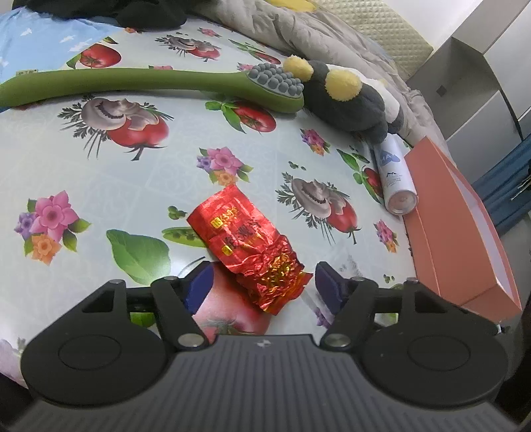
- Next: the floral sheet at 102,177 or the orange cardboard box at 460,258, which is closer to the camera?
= floral sheet
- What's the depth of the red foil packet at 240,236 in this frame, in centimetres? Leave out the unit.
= 18.7
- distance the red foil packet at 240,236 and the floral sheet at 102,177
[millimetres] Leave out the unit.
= 123
